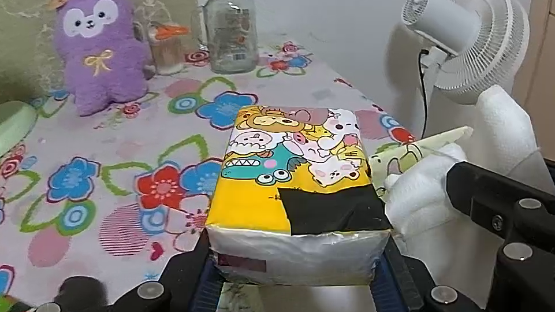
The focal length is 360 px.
The yellow cartoon-printed tissue pack is roughly 1.9 in across.
The distance from the yellow cartoon-printed tissue pack at x=294, y=209 to the purple plush bunny at x=102, y=55 is 18.6 in.
From the camera's viewpoint, the closer of the purple plush bunny and the yellow cartoon-printed tissue pack is the yellow cartoon-printed tissue pack.
